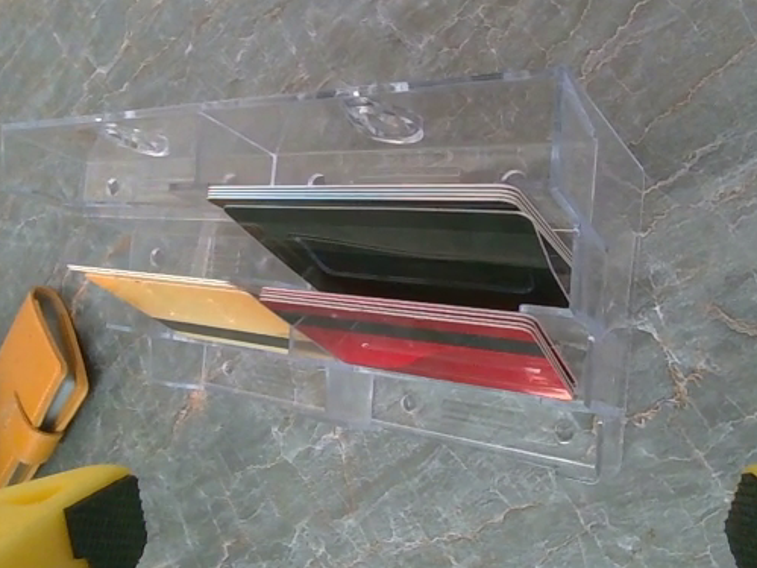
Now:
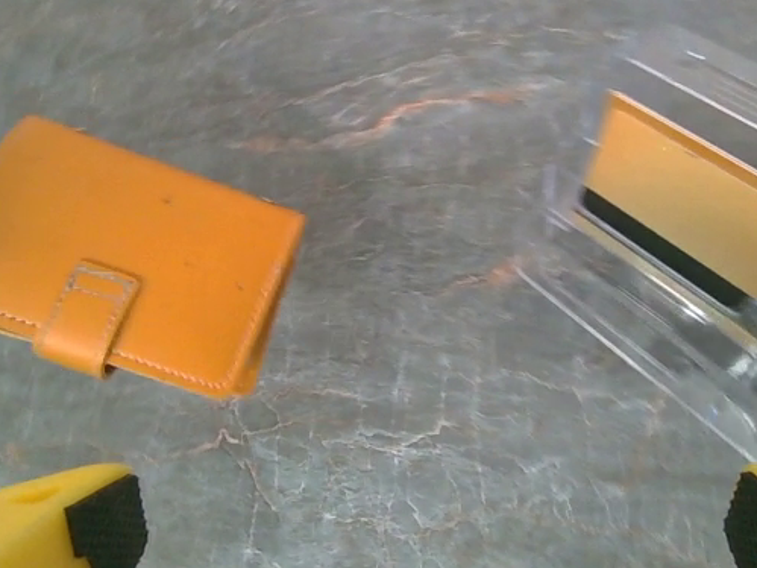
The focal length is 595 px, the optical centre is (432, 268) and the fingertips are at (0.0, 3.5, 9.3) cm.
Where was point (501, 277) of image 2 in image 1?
[198, 397]
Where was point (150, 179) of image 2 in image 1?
out of view
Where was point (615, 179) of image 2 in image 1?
[151, 308]
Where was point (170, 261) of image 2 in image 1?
out of view
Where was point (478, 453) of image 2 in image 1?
[257, 553]
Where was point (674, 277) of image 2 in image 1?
[251, 344]
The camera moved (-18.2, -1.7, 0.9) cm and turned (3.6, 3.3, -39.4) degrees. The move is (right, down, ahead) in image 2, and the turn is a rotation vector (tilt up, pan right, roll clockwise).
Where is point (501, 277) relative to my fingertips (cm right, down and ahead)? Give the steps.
Match in image 1: (198, 397)
Lens distortion: small
With the camera's turn undone = (198, 397) rotated by (-3.6, -3.3, 39.4) degrees = (116, 241)
Parallax in x = 116 - 501 = -385 px
Pixels from centre = 116 - 432 = -316 px
Depth = (focal length · move right - pixels from centre · move ahead) / parallax = (595 · (-18.2) - (-316) · 0.9) / (-385) = (-10829 - (-284.4)) / (-385) = -10544.6 / (-385) = 27.4 cm
Right of the camera = (x - centre x) · depth / focal length = (501 - 432) · 27.4 / 595 = 3.2 cm
Down from the camera = (y - centre y) · depth / focal length = (277 - 268) · 27.4 / 595 = 0.4 cm
Offset = (right, down, depth) - fingertips = (3.2, 0.4, 27.4) - (0.0, 3.5, 9.3) = (3.2, -3.1, 18.1) cm
Would the fingertips close on that exact spot? no
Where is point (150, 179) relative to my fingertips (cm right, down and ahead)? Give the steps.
Match in image 1: out of view, so can't triangulate
Estimated depth ≈ 21.0 cm
Right of the camera = (x - centre x) · depth / focal length = (150 - 432) · 21.0 / 595 = -10.0 cm
Down from the camera = (y - centre y) · depth / focal length = (179 - 268) · 21.0 / 595 = -3.1 cm
Offset = (right, down, depth) - fingertips = (-10.0, -3.1, 21.0) - (0.0, 3.5, 9.3) = (-10.0, -6.6, 11.7) cm
Would the fingertips close on that exact spot? no
